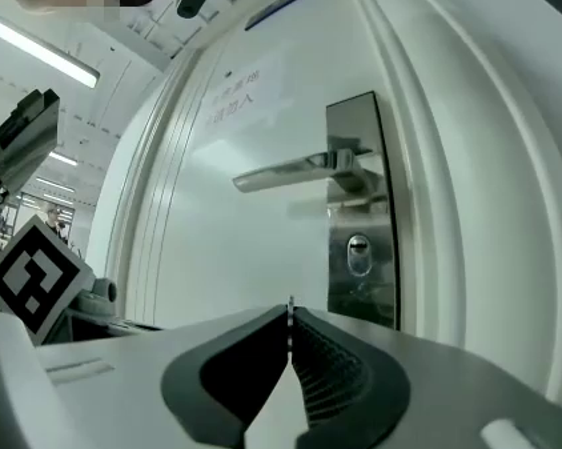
(1) The spot at pixel [141, 49] vs the spot at pixel [161, 251]: is the first one farther from the camera? Reply YES or NO.
Solution: YES
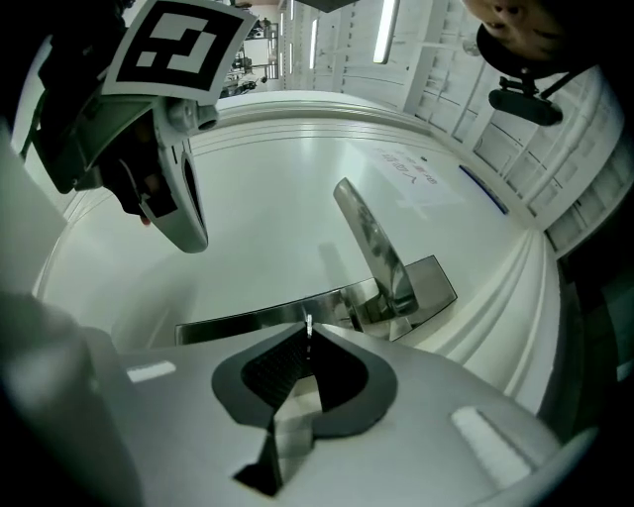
(2) The spot at pixel [284, 203] vs the spot at pixel [339, 251]: is the first one farther from the camera? Reply YES or NO.
Solution: YES
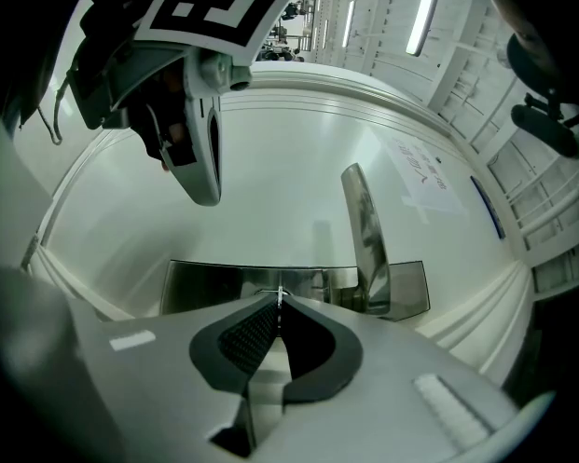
(3) The spot at pixel [301, 228] vs the lock plate near [213, 283]: is the first one farther from the camera? Reply YES or NO.
Solution: YES
